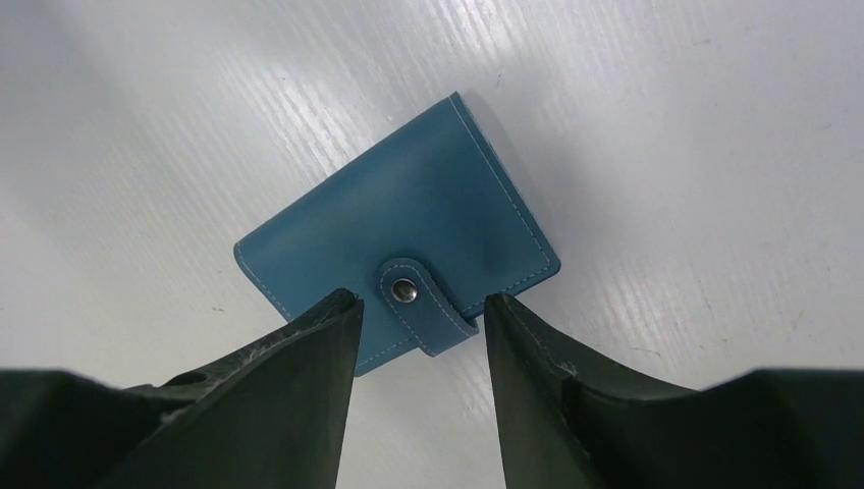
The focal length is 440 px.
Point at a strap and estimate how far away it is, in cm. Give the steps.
Location: (434, 311)
Edges: (383, 265), (456, 344)
Size in the image = sqrt((456 - 383)**2 + (344 - 265)**2) = 108 px
Physical size ~ 4.3 cm
Distance = focal length * physical size / size in the image = 440 * 4.3 / 108 = 17.5 cm
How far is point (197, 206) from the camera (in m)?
0.185
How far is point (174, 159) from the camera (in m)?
0.179
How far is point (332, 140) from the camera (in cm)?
16.8
